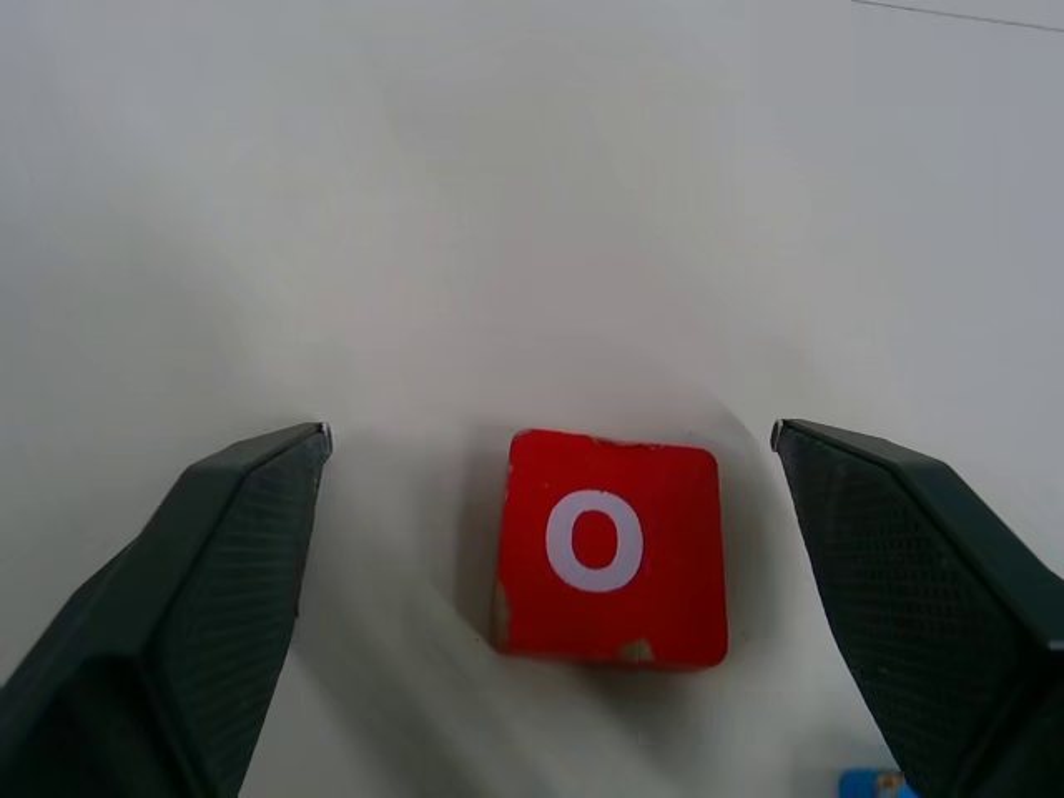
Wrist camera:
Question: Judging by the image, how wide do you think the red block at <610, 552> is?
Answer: 32 millimetres

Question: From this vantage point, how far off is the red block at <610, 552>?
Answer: 91 millimetres

